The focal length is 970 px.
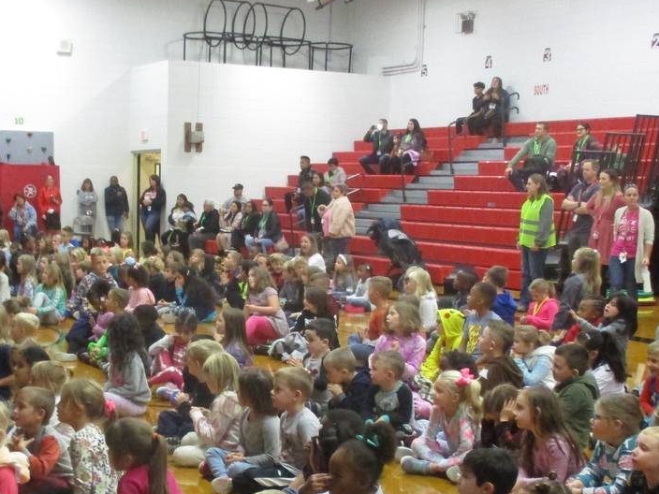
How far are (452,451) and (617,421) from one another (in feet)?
4.63

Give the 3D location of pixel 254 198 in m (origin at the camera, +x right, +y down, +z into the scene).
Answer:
(-1.57, -0.98, 20.11)

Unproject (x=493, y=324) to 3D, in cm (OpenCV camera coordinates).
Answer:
(112, 54, 688)

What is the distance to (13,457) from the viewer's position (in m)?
4.02

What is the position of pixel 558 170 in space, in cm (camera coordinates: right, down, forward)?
(330, -108, 1497)

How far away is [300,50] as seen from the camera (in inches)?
890

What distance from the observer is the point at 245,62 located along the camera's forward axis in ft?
72.1

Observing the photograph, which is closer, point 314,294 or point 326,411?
point 326,411

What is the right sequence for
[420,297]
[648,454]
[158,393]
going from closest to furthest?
[648,454], [158,393], [420,297]

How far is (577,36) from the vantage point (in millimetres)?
18139

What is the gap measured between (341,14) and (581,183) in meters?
11.1

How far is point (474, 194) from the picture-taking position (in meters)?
16.5

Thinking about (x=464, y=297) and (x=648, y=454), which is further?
(x=464, y=297)

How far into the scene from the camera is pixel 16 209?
60.4 ft

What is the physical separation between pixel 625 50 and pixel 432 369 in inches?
435

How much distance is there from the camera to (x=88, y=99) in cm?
2012

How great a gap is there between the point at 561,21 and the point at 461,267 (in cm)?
705

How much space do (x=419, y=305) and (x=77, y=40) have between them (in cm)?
1360

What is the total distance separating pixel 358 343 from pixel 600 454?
11.8 feet

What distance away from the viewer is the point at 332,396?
6842 millimetres

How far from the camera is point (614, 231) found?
1180cm

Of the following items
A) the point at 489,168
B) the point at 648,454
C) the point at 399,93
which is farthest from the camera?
the point at 399,93
